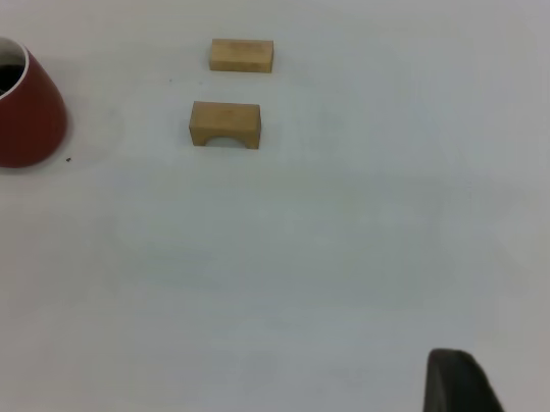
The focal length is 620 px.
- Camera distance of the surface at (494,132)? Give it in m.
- 0.58 m from the camera.
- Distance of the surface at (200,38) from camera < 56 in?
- Yes.
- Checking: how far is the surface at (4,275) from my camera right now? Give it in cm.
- Its depth is about 51 cm.
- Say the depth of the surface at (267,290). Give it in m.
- It's about 0.50 m away.
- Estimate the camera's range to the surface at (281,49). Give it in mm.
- Somewhere near 632 mm.
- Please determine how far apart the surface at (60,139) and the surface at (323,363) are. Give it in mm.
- I'd say 313 mm.
